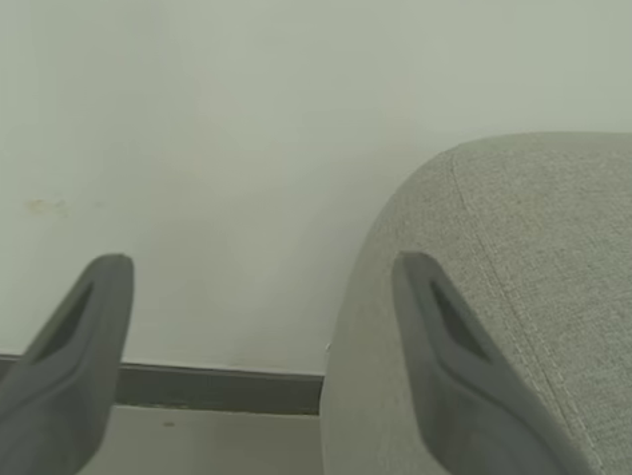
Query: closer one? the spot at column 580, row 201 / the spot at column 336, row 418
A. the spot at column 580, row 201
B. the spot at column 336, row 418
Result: A.
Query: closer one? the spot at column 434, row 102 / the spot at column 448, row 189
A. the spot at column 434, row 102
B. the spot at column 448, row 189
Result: B.
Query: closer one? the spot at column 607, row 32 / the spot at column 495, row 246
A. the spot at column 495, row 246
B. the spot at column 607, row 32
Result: A.
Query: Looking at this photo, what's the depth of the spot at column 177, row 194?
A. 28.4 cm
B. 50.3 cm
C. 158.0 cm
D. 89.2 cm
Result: B.
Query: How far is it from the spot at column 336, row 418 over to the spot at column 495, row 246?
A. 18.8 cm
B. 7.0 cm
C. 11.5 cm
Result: A.
